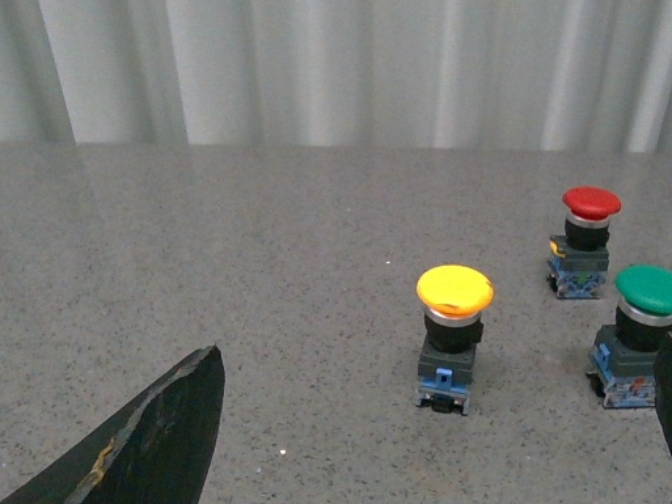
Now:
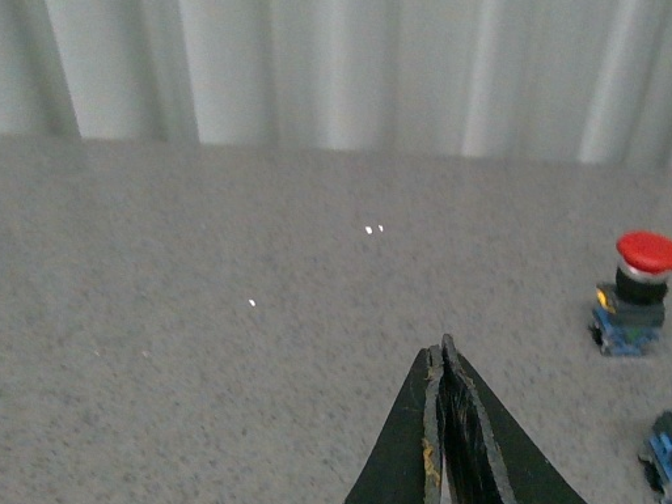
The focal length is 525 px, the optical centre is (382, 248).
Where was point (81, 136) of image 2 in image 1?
[77, 142]
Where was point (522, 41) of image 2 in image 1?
[483, 39]
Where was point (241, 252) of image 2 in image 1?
[231, 230]
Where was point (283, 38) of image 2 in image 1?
[264, 42]
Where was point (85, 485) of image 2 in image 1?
[101, 410]
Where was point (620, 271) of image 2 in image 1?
[567, 221]
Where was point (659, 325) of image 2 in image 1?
[604, 268]
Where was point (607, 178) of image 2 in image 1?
[568, 163]
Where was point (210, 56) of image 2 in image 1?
[196, 61]
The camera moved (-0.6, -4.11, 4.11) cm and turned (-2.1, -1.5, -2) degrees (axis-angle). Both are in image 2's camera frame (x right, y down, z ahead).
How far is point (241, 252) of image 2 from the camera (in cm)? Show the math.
Match in image 1: (231, 230)
Lens distortion: small
With the camera's turn undone = (231, 230) rotated by (2.1, 1.5, 2) degrees = (247, 206)
Shift in y = 206 − 252 = -46 px
Pixels from centre = 206 − 248 = -42 px
Depth = (focal length × move down − pixels from centre × move ahead) ÷ shift = (525 × (-4.11) − (-42) × 4.11) ÷ (-46) = (-2157.75 − (-172.62)) ÷ (-46) = -1985.13 ÷ (-46) = 43.2 cm
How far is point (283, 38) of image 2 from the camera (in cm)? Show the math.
Match in image 1: (264, 42)
Lens distortion: small
With the camera's turn undone = (264, 42) rotated by (2.1, 1.5, 2) degrees = (284, 17)
Shift in y = 17 − 38 = -21 px
Pixels from centre = 17 − 248 = -231 px
Depth = (focal length × move down − pixels from centre × move ahead) ÷ shift = (525 × (-4.11) − (-231) × 4.11) ÷ (-21) = (-2157.75 − (-949.41)) ÷ (-21) = -1208.34 ÷ (-21) = 57.5 cm
